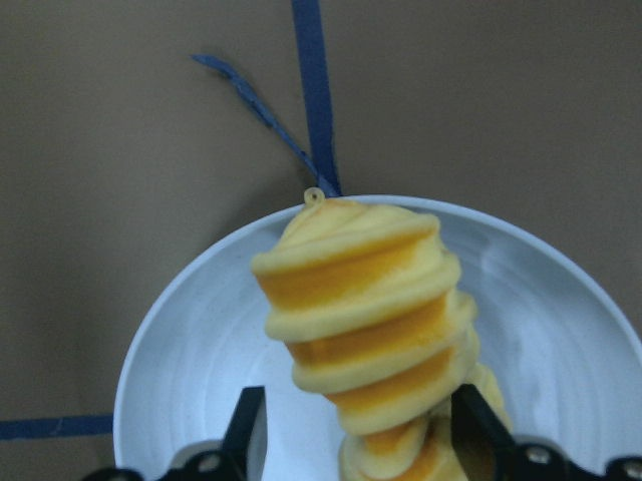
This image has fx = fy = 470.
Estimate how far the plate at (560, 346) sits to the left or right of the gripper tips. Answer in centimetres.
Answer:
7.6 centimeters right
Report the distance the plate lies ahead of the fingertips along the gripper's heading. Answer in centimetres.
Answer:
1.4 centimeters
